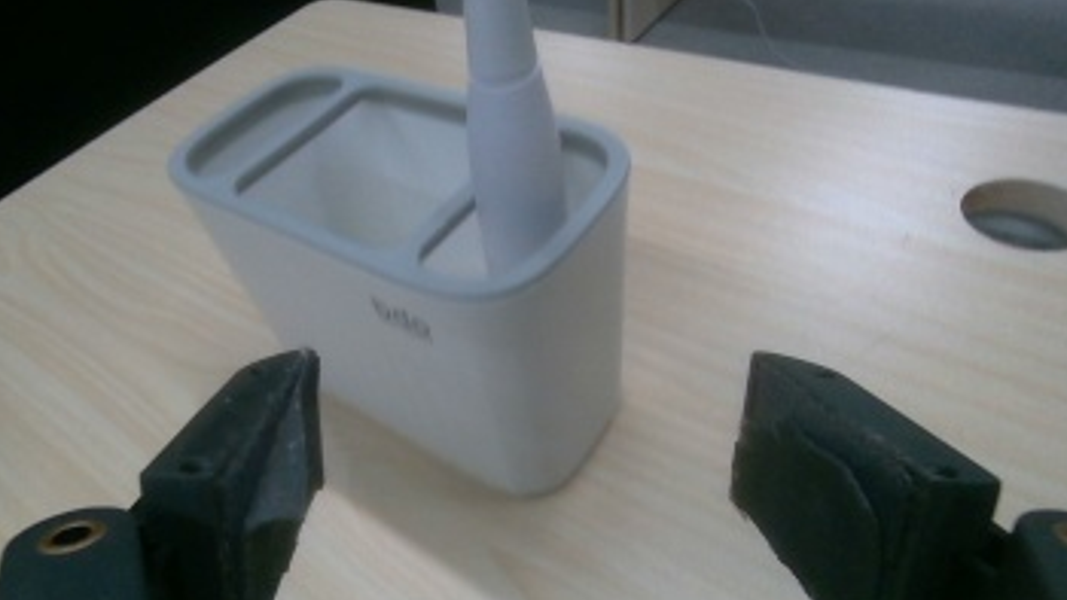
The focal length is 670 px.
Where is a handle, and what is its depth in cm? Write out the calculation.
Location: (513, 150)
Endpoints: (469, 130), (554, 122)
Span in pixels = sqrt((554 - 469)**2 + (130 - 122)**2) = 85 px
True span ~ 2.1 cm
Depth = focal length * true span / span in pixels = 670 * 2.1 / 85 = 16.6 cm
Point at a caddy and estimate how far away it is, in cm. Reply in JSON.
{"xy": [434, 333], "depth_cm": 18.0}
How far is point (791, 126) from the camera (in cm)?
35.5
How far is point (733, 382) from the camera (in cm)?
26.2
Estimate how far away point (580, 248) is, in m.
0.167
